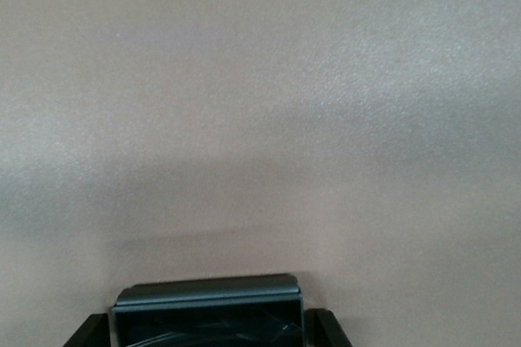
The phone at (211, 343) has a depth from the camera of 5.2 inches.
